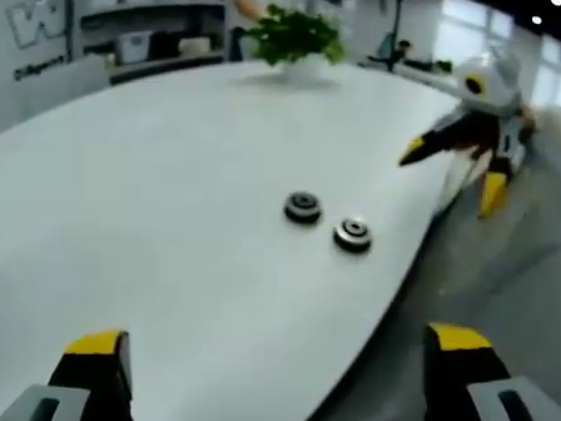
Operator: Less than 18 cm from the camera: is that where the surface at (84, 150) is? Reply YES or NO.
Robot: NO
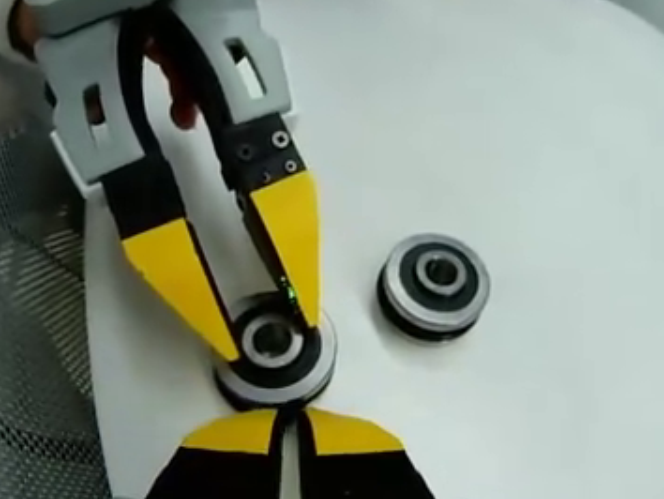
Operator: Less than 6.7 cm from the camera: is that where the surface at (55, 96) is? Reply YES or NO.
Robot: NO
